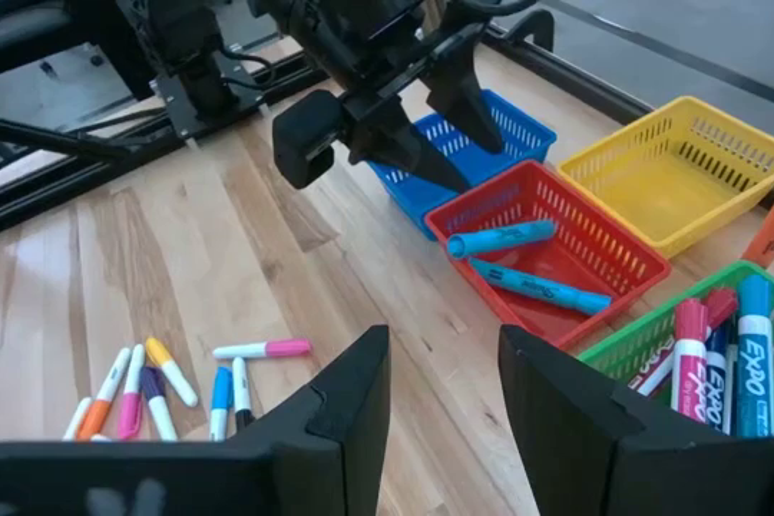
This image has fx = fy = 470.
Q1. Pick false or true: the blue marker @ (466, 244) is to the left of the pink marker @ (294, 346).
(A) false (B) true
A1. A

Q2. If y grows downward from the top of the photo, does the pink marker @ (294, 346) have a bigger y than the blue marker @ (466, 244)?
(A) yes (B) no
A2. A

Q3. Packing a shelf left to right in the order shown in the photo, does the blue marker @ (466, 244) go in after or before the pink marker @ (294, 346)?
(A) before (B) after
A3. B

